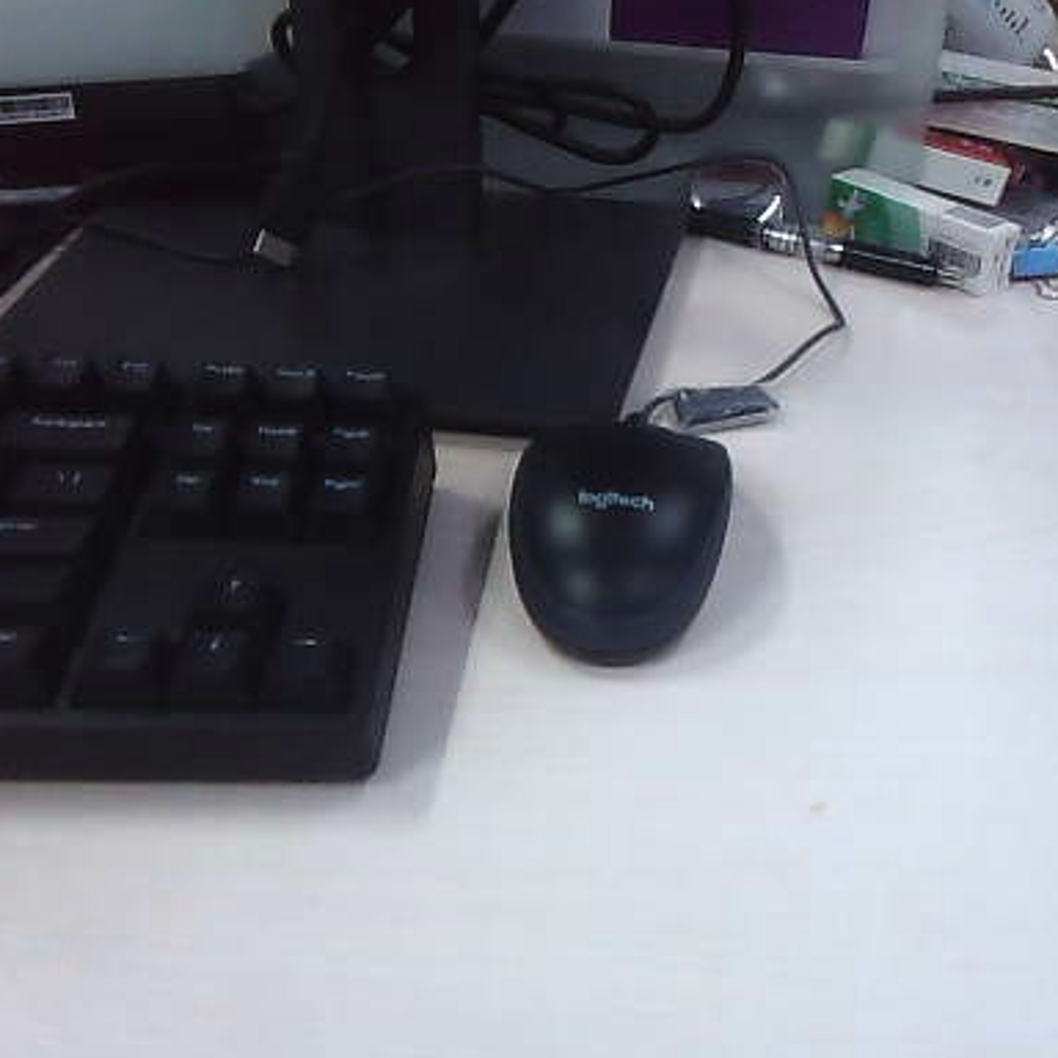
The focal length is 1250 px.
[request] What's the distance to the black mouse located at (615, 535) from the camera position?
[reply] Looks like 32.6 cm.
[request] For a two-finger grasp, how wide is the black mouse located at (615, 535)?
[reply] 5.8 cm or so.
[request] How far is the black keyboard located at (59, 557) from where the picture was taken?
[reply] Roughly 29.7 cm.
